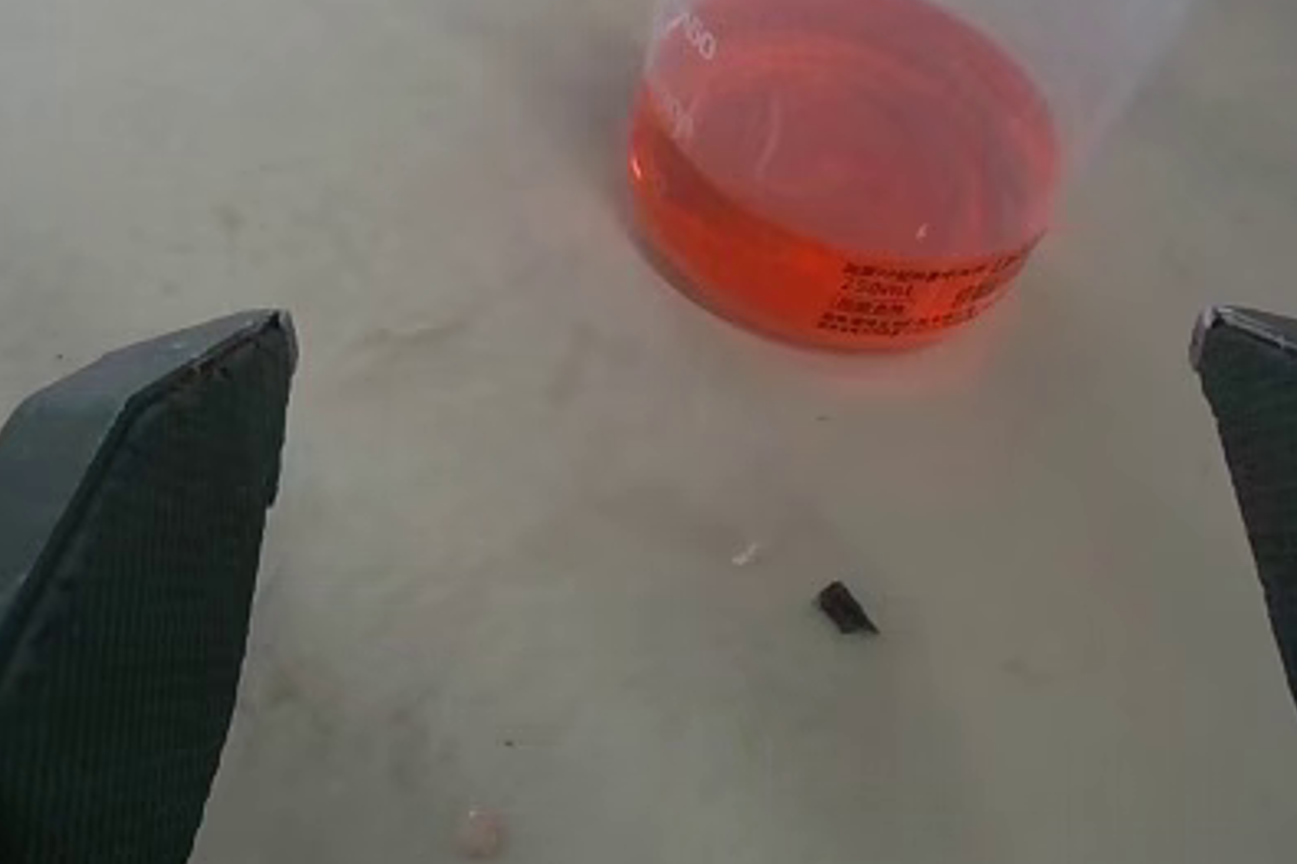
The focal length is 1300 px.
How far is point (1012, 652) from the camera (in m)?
0.134
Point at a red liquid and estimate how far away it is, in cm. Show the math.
Pixel: (806, 218)
Endpoints: (639, 112), (1046, 214)
Size in the image = sqrt((1046 - 639)^2 + (214 - 112)^2) = 420 px
True size: about 5.1 cm
Depth = focal length * true size / size in the image = 1300 * 5.1 / 420 = 15.8 cm
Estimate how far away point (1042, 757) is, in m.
0.126
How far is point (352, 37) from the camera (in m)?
0.181
